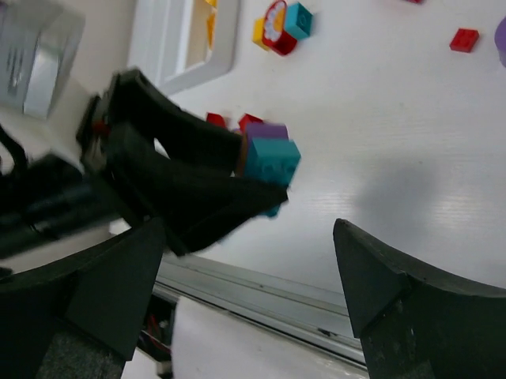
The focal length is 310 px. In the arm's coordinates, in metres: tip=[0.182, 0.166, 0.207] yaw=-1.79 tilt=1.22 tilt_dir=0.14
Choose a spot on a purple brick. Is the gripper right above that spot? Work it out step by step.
Purple brick: pixel (255, 129)
Going straight down, the gripper lands at: (404, 238)
Offset right in the picture ≈ -0.040 m
Offset up in the picture ≈ 0.073 m
Picture right, in the arm's axes = (cos(yaw), sin(yaw)) = (cos(-1.79), sin(-1.79)) = (-0.217, -0.976)
Picture up, in the arm's axes = (-sin(yaw), cos(yaw)) = (0.976, -0.217)
Move = offset right × picture right + offset up × picture up = -0.040 × (-0.217, -0.976) + 0.073 × (0.976, -0.217) = (0.080, 0.023) m
Goal = tip + move = (0.182, 0.166) + (0.080, 0.023) = (0.262, 0.189) m
Distance to move = √(0.080² + 0.023²) = 0.083 m
Lined up (within 0.02 m)? 0.083 ≥ 0.02, so no
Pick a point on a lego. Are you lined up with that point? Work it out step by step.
Lego: pixel (464, 41)
Going straight down, the gripper lands at: (404, 238)
Offset right in the picture ≈ 0.070 m
Offset up in the picture ≈ 0.166 m
Picture right, in the arm's axes = (cos(yaw), sin(yaw)) = (cos(-1.79), sin(-1.79)) = (-0.217, -0.976)
Picture up, in the arm's axes = (-sin(yaw), cos(yaw)) = (0.976, -0.217)
Move = offset right × picture right + offset up × picture up = 0.070 × (-0.217, -0.976) + 0.166 × (0.976, -0.217) = (0.147, -0.104) m
Goal = tip + move = (0.182, 0.166) + (0.147, -0.104) = (0.329, 0.062) m
Distance to move = √(0.147² + (-0.104)²) = 0.180 m
Lined up (within 0.02 m)? 0.180 ≥ 0.02, so no
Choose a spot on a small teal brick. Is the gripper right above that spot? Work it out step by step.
Small teal brick: pixel (297, 20)
Going straight down, the gripper lands at: (404, 238)
Offset right in the picture ≈ -0.090 m
Offset up in the picture ≈ 0.267 m
Picture right, in the arm's axes = (cos(yaw), sin(yaw)) = (cos(-1.79), sin(-1.79)) = (-0.217, -0.976)
Picture up, in the arm's axes = (-sin(yaw), cos(yaw)) = (0.976, -0.217)
Move = offset right × picture right + offset up × picture up = -0.090 × (-0.217, -0.976) + 0.267 × (0.976, -0.217) = (0.280, 0.030) m
Goal = tip + move = (0.182, 0.166) + (0.280, 0.030) = (0.462, 0.196) m
Distance to move = √(0.280² + 0.030²) = 0.282 m
Lined up (within 0.02 m)? 0.282 ≥ 0.02, so no
